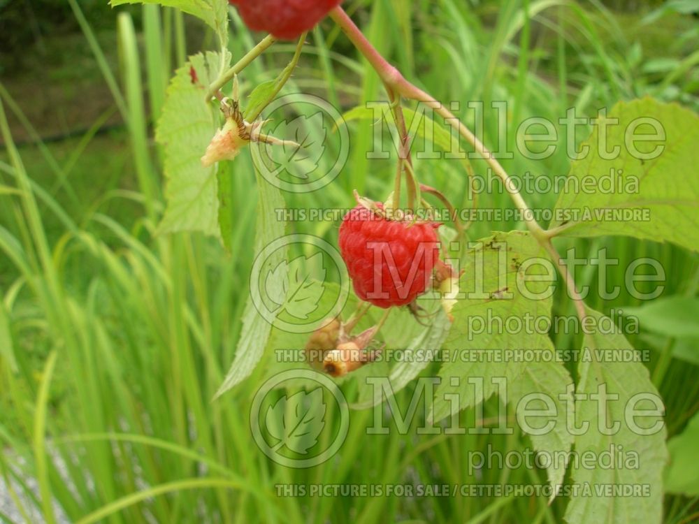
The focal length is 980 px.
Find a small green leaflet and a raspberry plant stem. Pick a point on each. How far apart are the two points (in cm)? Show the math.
Small green leaflet: pixel (272, 286), depth ≈ 19.7 cm
Raspberry plant stem: pixel (466, 134), depth ≈ 19.1 cm
Offset in the image plane ≈ 4.9 cm
Depth offset = 19.7 - 19.1 = 0.6 cm
Distance = √(offset in the image plane² + depth offset²) = √(4.9² + 0.6²) = 4.9 cm
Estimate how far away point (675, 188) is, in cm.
18.0
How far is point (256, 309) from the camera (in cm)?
20.7
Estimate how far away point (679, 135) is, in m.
0.172
